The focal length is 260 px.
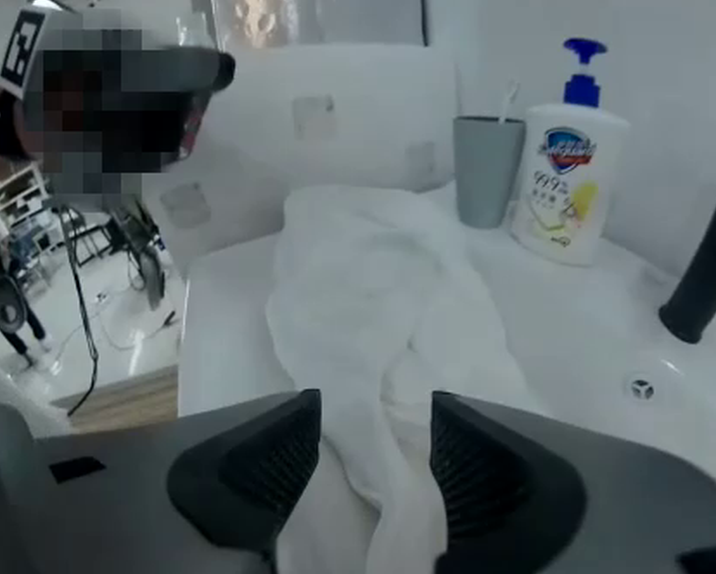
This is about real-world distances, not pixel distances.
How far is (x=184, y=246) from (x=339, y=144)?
0.266 m

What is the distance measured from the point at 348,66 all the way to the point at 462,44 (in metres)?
0.202

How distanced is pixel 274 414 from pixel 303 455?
0.024 meters

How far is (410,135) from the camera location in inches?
14.72

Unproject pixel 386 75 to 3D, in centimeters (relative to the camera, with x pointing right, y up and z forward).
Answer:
(3.8, 31.2, 31.3)

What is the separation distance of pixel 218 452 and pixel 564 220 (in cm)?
27.2

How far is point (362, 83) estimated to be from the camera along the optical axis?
1.014 ft

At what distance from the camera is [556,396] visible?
0.138 m

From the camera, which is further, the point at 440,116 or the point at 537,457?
the point at 440,116

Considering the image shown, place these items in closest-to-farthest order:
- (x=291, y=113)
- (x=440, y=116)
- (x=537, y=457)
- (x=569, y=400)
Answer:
1. (x=537, y=457)
2. (x=569, y=400)
3. (x=291, y=113)
4. (x=440, y=116)

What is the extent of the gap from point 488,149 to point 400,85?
215mm

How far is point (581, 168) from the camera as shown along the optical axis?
15.5 cm

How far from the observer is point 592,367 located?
142 millimetres

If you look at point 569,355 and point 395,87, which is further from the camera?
point 395,87

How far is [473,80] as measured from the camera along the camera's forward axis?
1.046 feet

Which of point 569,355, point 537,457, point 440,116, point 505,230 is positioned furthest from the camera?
point 440,116

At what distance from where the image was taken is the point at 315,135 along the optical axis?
0.325 metres

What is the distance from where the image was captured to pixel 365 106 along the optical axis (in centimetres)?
32.8

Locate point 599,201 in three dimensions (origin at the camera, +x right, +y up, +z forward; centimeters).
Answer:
(20.2, 6.8, 16.0)

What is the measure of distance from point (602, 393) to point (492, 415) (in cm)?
13.3

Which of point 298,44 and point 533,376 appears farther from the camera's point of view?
point 298,44

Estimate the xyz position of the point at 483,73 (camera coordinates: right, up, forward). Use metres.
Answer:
(0.189, 0.325, 0.296)

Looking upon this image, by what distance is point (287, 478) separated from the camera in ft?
0.262
